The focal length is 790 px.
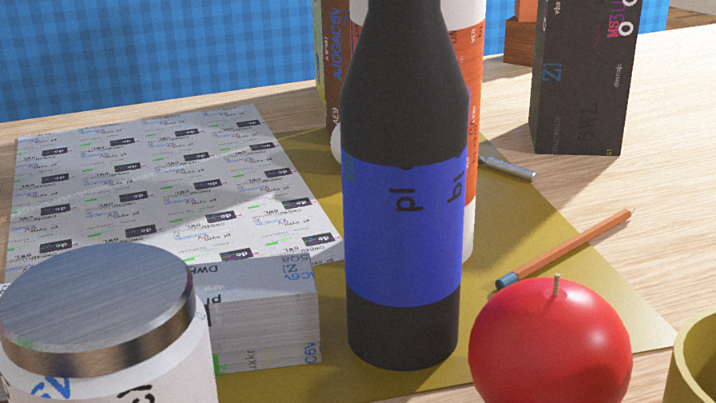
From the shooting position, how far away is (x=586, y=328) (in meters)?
0.328

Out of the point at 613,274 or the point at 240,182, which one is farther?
the point at 240,182

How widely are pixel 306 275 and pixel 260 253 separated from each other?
0.113 meters

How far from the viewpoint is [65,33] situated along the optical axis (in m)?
0.908

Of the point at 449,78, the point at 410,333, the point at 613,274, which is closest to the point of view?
the point at 449,78

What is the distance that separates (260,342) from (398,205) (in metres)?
0.104

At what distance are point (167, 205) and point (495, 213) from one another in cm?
23.4

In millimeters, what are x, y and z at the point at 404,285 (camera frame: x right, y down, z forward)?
(22, 40, 376)

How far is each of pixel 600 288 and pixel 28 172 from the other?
0.442 m

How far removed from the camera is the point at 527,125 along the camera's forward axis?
692 mm

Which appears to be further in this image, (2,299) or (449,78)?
(449,78)

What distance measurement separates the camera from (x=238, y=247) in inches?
20.21

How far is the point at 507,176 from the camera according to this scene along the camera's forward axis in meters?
0.599

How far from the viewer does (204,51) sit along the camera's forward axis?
973 millimetres

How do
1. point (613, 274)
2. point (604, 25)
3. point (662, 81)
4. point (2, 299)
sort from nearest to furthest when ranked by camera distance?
point (2, 299) < point (613, 274) < point (604, 25) < point (662, 81)

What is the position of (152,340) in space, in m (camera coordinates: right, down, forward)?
(-0.074, 0.050, 0.281)

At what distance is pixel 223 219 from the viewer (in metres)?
0.547

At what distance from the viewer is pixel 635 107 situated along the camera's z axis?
2.374ft

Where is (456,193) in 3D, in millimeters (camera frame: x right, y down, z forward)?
(46, -4, 367)

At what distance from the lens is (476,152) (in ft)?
1.535

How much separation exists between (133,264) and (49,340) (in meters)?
0.051

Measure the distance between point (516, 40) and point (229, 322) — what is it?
55.0 cm
